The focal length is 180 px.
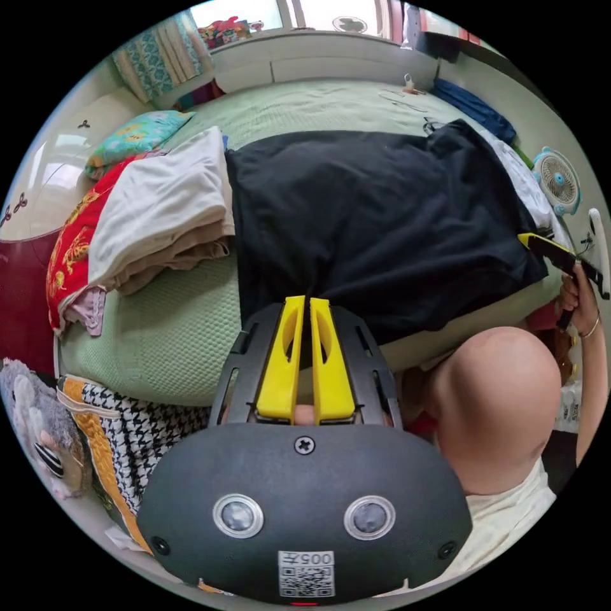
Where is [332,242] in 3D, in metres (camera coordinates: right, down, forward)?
(0.032, -0.085, 0.222)

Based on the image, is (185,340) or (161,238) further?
(185,340)

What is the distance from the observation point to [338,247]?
223mm

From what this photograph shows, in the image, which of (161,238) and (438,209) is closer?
(161,238)

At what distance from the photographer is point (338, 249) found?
22.3 centimetres

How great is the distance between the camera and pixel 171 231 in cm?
17.9

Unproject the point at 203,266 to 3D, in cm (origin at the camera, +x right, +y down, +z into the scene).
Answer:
(-16.2, -6.4, 24.6)

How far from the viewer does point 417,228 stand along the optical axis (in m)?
0.22

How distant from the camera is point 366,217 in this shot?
0.731ft

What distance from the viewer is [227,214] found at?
210mm

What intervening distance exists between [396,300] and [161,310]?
35.4 centimetres

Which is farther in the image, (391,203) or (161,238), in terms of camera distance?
(391,203)

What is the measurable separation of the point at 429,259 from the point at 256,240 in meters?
0.23

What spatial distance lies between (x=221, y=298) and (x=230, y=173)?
8.44 inches

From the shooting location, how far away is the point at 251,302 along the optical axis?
8.67 inches

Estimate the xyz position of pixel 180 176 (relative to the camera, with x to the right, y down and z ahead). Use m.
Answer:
(-0.202, -0.208, 0.192)

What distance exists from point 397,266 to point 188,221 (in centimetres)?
27.5

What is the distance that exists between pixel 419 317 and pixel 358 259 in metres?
0.11

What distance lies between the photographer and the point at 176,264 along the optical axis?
22.1 cm

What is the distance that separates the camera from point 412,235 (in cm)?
21.9

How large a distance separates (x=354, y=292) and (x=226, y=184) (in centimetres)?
24.2
